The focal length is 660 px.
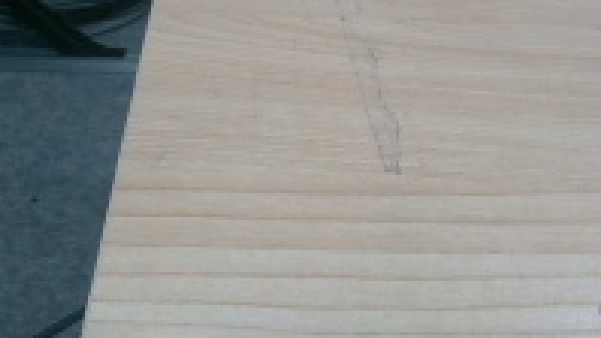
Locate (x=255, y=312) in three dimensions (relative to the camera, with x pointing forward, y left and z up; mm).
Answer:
(186, 13, -41)

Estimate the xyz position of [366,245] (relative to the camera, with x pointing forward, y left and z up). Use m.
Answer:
(0.207, -0.020, -0.024)

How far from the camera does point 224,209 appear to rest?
0.21 meters

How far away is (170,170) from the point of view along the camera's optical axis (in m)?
0.22

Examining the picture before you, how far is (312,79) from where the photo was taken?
0.867 feet

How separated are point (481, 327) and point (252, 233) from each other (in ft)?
0.24

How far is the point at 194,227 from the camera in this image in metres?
0.21

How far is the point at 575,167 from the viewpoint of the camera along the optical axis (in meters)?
0.24

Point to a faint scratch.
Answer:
(372, 79)

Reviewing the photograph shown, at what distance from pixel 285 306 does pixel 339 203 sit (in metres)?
0.04

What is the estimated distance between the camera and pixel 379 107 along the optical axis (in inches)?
10.12

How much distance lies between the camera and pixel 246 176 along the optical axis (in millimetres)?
224

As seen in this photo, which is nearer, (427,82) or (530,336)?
(530,336)

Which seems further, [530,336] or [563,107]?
[563,107]

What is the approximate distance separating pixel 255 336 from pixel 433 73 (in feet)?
0.47

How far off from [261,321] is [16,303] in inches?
33.07

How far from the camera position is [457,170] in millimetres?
235
